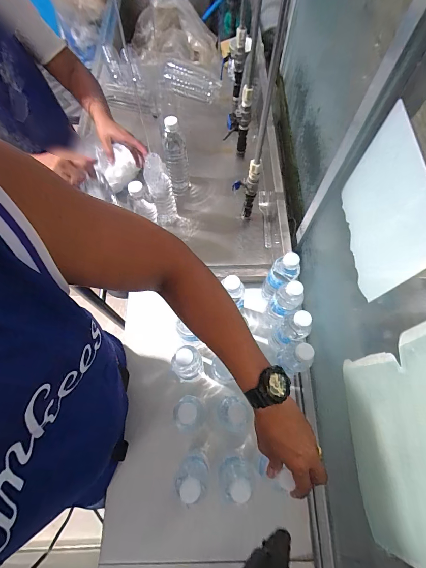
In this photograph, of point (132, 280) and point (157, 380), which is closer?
point (132, 280)

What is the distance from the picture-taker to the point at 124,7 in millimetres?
1140

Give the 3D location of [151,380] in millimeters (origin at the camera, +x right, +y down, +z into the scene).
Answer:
(-143, 225, 668)

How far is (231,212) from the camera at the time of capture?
80.8 centimetres

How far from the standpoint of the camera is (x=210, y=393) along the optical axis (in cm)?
67.0

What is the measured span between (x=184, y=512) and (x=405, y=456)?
1.532 ft

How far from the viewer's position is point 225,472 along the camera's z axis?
1.568 feet

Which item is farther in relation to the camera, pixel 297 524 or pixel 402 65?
pixel 297 524

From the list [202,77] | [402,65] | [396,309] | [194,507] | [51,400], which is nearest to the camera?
[51,400]

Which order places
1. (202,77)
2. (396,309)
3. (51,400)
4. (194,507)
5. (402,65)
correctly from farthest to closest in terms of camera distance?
(202,77), (194,507), (396,309), (402,65), (51,400)

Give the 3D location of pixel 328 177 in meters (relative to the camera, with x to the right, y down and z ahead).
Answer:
(0.214, -0.199, 0.531)

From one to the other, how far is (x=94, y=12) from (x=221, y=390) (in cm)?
162.6

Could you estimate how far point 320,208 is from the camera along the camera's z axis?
1.914 ft

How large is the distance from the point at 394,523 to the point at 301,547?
1.036 ft

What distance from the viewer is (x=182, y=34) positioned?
117.6 cm

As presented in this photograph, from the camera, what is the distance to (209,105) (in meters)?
1.01

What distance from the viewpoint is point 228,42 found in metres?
0.94

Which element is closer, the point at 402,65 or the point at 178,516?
the point at 402,65

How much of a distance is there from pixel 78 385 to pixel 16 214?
21.2 centimetres

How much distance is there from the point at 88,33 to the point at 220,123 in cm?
82.7

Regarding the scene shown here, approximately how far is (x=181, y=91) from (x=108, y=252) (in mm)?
871

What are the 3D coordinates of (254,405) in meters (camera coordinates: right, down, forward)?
(0.060, 0.175, 0.413)

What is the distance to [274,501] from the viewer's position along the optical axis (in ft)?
1.89
